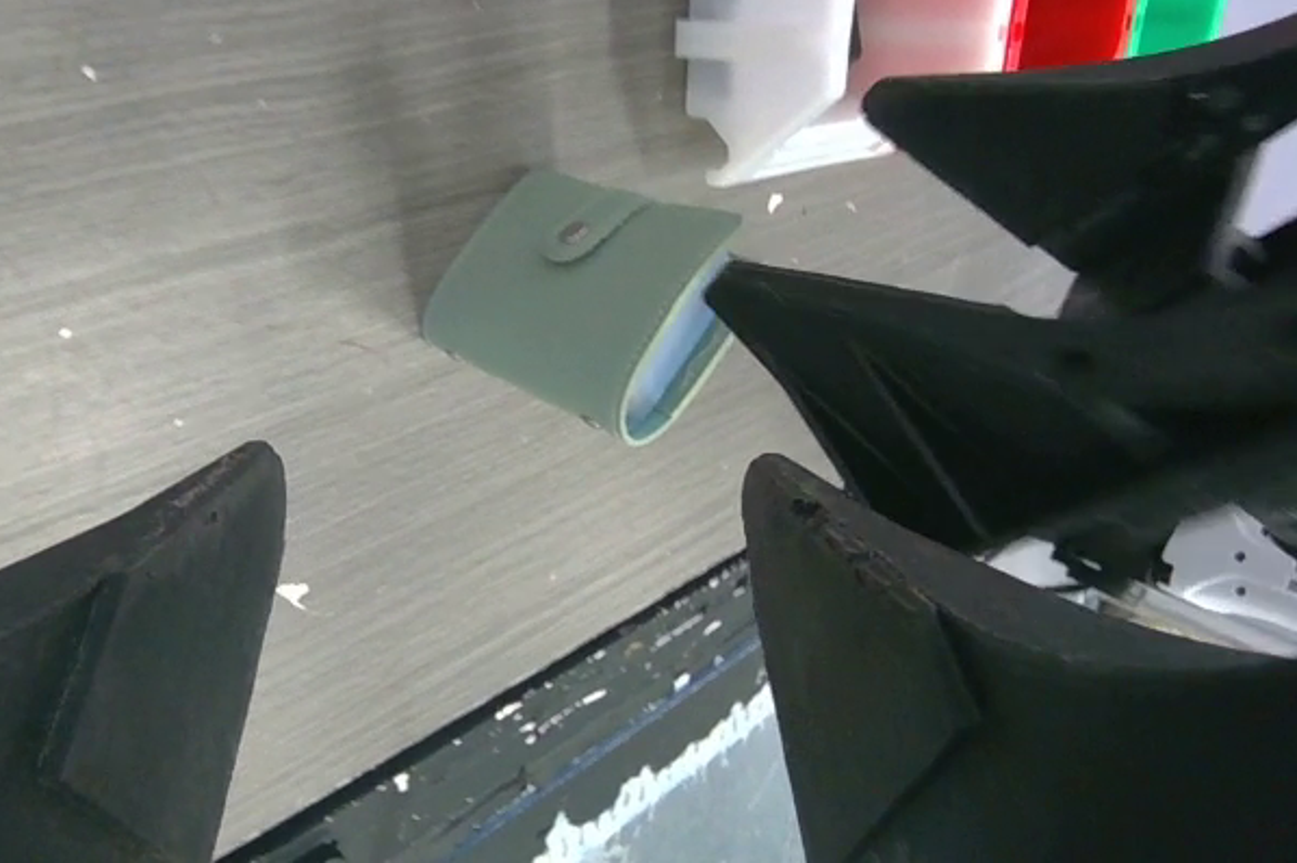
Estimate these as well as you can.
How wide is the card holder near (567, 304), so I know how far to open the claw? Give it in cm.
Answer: 7.0 cm
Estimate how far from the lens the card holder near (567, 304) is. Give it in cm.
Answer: 28.7 cm
